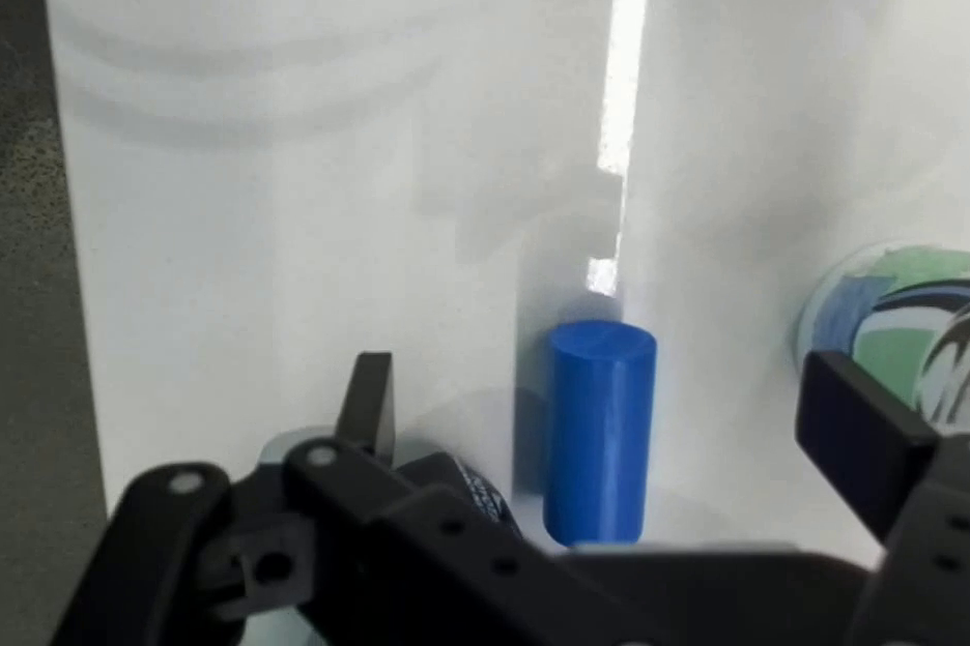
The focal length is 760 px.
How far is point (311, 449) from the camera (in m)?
0.114
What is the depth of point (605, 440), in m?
0.225
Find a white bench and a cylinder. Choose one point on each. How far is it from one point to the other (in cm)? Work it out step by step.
White bench: at (290, 243), depth ≈ 21.3 cm
Cylinder: at (598, 440), depth ≈ 22.5 cm
Offset across the image ≈ 10.6 cm
Depth offset = 22.5 - 21.3 = 1.2 cm
Straight-line distance = √(offset across the image² + depth offset²) = √(10.6² + 1.2²) = 10.7 cm
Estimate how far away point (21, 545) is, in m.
1.179
